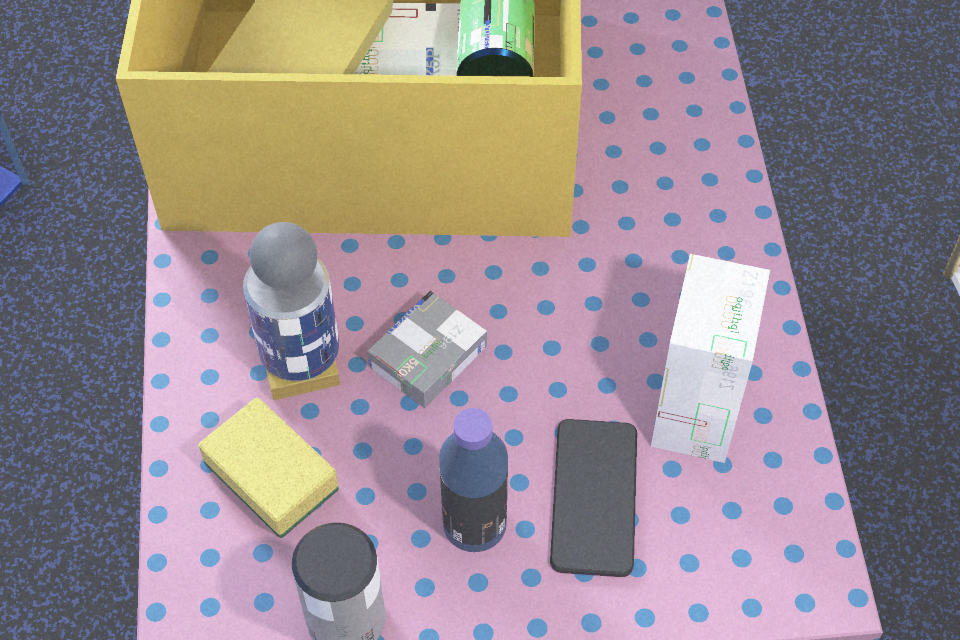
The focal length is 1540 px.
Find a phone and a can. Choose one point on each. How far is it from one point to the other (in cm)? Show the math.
Phone: at (594, 498), depth ≈ 134.1 cm
Can: at (496, 38), depth ≈ 145.4 cm
Gap in the image plane ≈ 42.8 cm
Depth gap = 145.4 − 134.1 = 11.3 cm
Distance = √(gap in the image plane² + depth gap²) = √(42.8² + 11.3²) = 44.3 cm
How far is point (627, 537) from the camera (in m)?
1.321
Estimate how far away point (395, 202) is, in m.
1.464
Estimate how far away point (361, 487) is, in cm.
135.7
